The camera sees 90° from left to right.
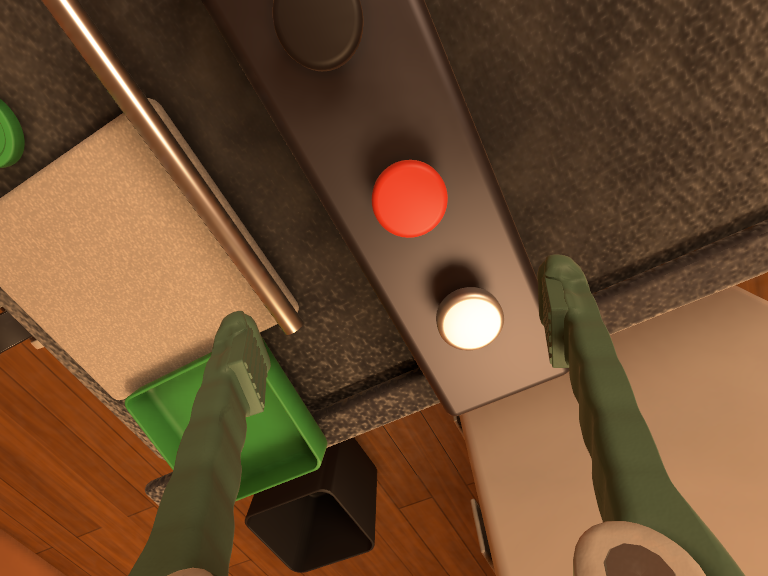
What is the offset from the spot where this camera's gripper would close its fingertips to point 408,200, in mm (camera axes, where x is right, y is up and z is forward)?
(9, 62, 43)

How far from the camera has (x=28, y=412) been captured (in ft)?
4.305

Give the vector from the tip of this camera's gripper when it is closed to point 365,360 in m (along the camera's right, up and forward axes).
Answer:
(-0.022, -0.052, 0.166)

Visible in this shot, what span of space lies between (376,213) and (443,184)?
0.135 ft

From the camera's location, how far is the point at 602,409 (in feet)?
0.298

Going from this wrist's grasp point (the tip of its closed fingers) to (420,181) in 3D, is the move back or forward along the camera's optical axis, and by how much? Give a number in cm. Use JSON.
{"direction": "forward", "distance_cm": 3.9}

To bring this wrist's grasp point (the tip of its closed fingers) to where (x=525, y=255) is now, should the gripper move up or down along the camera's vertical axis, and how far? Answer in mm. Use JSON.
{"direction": "up", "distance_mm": 35}

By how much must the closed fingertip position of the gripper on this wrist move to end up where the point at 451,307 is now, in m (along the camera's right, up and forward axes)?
(0.038, 0.000, 0.070)

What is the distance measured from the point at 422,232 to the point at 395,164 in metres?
0.042

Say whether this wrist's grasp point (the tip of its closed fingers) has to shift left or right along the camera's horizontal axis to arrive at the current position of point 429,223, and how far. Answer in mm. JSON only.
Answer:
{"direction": "right", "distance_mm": 21}

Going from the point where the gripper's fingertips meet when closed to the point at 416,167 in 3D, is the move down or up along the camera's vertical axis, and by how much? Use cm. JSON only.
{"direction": "up", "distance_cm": 7.9}

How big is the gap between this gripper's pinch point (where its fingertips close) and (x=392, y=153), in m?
0.113

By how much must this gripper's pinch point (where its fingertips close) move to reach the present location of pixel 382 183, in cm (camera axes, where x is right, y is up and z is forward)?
(-0.6, 7.1, 3.9)

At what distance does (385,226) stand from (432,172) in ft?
0.132

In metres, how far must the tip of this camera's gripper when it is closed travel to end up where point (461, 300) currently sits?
0.081

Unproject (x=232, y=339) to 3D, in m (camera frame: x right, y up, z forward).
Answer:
(-0.062, -0.021, 0.159)

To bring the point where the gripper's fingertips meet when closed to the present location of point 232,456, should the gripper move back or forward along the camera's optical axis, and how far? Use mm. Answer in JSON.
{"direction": "back", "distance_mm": 60}

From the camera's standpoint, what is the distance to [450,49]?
0.245 m

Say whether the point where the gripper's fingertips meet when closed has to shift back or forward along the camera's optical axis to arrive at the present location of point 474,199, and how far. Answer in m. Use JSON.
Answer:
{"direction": "forward", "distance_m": 0.072}

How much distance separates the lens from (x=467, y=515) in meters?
1.488
